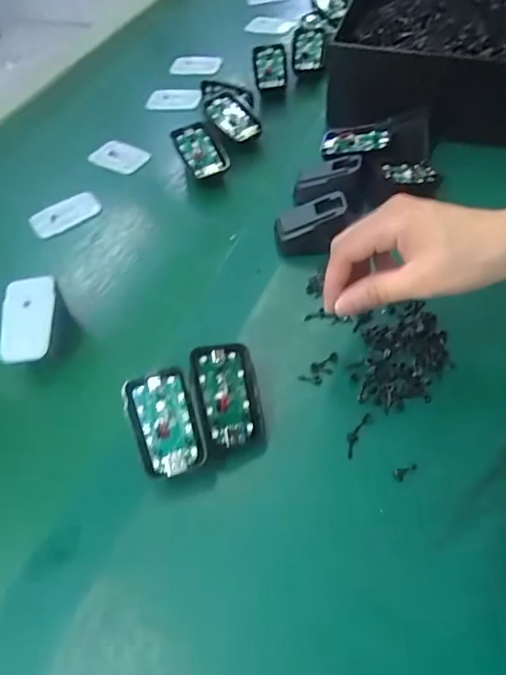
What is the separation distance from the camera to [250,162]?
0.522m

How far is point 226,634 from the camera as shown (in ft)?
0.915

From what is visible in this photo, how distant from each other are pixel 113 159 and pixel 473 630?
0.556 meters

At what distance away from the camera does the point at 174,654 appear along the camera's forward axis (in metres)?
0.270

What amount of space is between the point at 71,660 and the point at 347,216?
0.367m

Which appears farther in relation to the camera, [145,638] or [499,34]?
[499,34]

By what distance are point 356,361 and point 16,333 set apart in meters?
0.268

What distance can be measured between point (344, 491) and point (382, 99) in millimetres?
402

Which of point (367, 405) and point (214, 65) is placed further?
point (214, 65)

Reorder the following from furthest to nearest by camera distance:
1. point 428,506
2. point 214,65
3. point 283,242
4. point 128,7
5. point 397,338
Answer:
point 128,7 → point 214,65 → point 283,242 → point 397,338 → point 428,506

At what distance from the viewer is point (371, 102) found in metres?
0.511

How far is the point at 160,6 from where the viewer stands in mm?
814

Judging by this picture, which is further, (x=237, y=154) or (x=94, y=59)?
(x=94, y=59)

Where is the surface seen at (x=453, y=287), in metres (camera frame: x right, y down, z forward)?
(0.120, -0.029, 0.286)

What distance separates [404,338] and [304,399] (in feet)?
0.315

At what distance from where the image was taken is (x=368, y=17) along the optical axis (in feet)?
1.748

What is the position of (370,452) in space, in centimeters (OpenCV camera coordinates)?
(8.3, 8.1, 33.5)

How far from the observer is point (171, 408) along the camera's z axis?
1.066 ft

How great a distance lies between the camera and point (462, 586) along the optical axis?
28.0cm

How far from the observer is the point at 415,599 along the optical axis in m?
0.282

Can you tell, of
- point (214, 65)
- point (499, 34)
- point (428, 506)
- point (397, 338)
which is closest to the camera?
point (428, 506)

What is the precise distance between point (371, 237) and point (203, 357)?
0.135 metres

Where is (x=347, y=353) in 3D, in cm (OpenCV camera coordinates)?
(7.2, 1.2, 36.9)
